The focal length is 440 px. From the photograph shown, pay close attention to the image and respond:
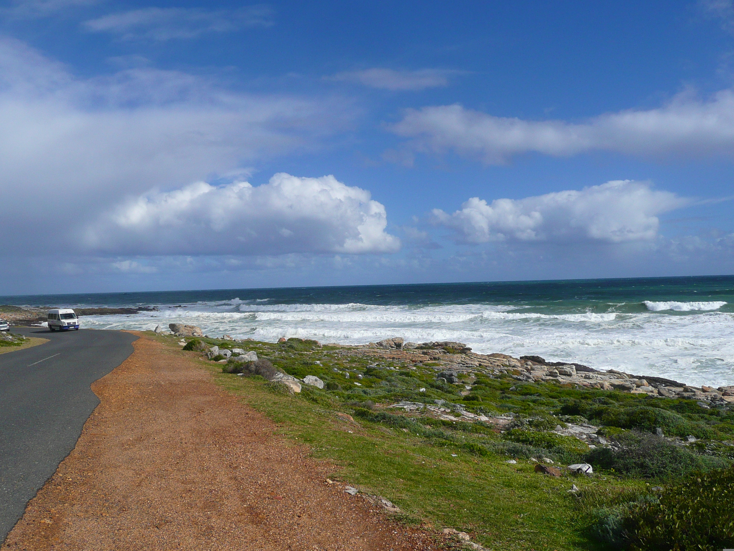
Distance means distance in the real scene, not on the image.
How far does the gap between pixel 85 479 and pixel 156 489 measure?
1.16 meters

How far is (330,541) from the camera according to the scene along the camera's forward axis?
4691 mm

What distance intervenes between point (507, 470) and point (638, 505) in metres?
3.31

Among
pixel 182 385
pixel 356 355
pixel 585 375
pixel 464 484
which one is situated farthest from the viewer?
pixel 356 355

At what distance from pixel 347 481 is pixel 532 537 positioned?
2560 millimetres

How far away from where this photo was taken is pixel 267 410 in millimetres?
10561

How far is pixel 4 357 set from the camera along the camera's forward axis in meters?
19.4

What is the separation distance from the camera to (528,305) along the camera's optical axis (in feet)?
207

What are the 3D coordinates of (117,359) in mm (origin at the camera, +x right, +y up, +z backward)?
(-10709, -3646, -18735)

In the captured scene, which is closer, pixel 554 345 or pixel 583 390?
pixel 583 390

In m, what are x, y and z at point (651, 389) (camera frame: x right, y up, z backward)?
(12.81, -5.15, -19.80)

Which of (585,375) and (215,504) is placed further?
(585,375)

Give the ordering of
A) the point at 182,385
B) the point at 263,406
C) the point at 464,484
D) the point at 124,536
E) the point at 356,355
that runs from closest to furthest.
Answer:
1. the point at 124,536
2. the point at 464,484
3. the point at 263,406
4. the point at 182,385
5. the point at 356,355

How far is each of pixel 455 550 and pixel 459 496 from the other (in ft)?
5.58

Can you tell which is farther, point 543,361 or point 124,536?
point 543,361

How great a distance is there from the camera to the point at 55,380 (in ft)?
44.8

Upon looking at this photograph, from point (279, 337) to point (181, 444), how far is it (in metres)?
32.5

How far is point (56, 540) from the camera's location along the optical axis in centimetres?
454

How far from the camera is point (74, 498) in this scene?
5.54 metres

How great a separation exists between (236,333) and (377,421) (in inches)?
1362

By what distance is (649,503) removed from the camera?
481cm

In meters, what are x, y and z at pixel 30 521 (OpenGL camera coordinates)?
(-3.78, -2.78, -4.89)

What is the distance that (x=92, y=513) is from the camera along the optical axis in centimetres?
517
